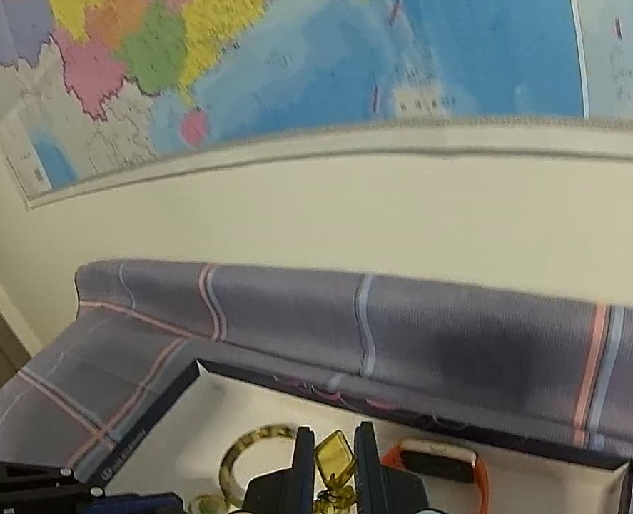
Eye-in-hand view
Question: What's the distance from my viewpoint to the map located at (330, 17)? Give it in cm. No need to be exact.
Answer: Around 23 cm

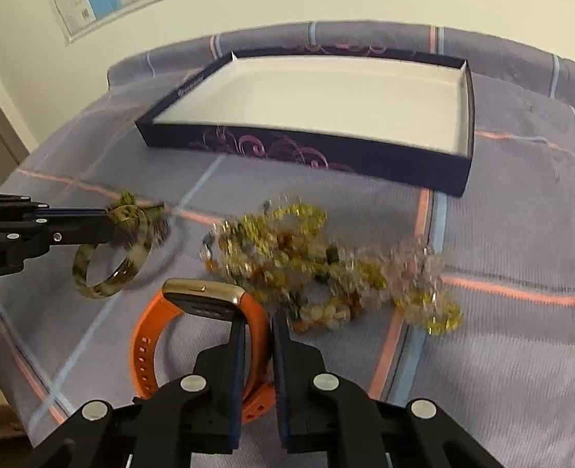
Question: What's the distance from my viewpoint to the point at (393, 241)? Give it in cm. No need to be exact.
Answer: Around 17 cm

